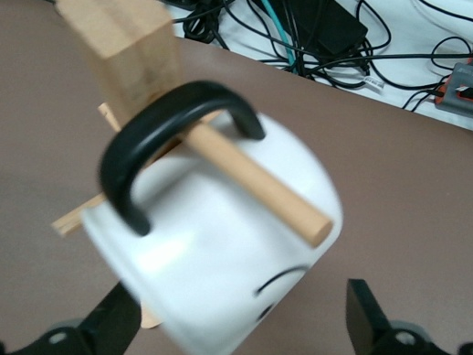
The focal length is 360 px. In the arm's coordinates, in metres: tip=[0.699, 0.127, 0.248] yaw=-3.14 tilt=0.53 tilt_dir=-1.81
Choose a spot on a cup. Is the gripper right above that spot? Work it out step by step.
Cup: at (227, 280)
Going straight down, the gripper lands at: (243, 298)
Offset right in the picture ≈ -0.009 m
Offset up in the picture ≈ 0.003 m
Picture right, in the arm's axes = (cos(yaw), sin(yaw)) = (cos(-3.14), sin(-3.14)) = (-1.000, -0.002)
Picture up, in the arm's axes = (-sin(yaw), cos(yaw)) = (0.002, -1.000)
Move = offset right · picture right + offset up · picture up = -0.009 · (-1.000, -0.002) + 0.003 · (0.002, -1.000) = (0.009, -0.003) m
Target = tip + move = (0.699, 0.127) + (0.009, -0.003) = (0.708, 0.124) m
Distance to move = √(0.009² + (-0.003)²) = 0.009 m
Lined up (within 0.02 m)? 0.009 < 0.02, so yes
